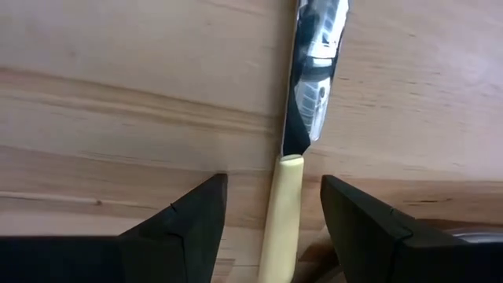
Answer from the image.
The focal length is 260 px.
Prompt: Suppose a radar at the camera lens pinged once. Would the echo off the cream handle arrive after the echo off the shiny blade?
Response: Yes

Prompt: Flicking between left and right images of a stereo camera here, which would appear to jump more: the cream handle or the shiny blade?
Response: The shiny blade

